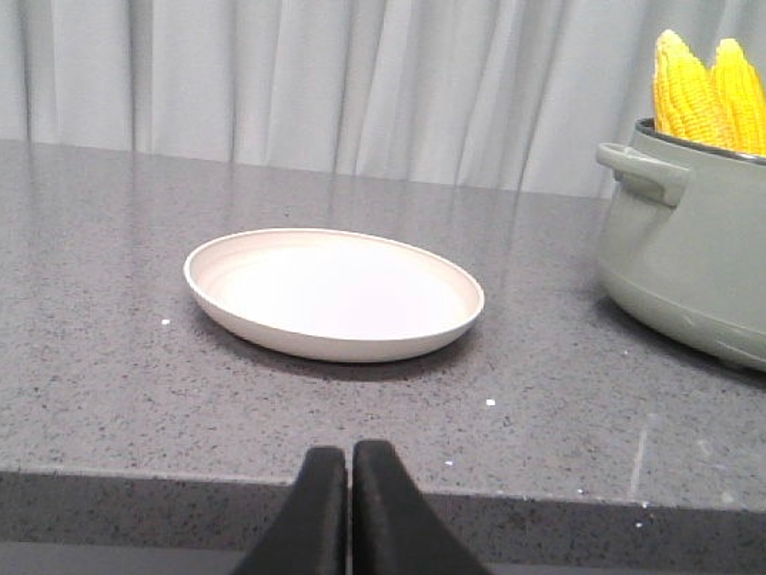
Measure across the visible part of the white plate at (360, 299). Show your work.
True size ≈ 18.6 cm
Endpoints: (186, 277), (479, 314)
Size in pixels = sqrt((479 - 186)^2 + (314 - 277)^2) = 295 px
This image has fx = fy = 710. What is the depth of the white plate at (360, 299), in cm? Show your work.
Distance from the camera = focal length * true size / size in pixels = 710 * 18.6 / 295 = 44.8 cm
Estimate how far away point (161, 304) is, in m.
0.464
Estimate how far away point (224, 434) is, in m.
0.335
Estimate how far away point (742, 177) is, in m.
0.414
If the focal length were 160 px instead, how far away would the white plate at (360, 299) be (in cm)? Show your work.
Distance from the camera = focal length * true size / size in pixels = 160 * 18.6 / 295 = 10.1 cm
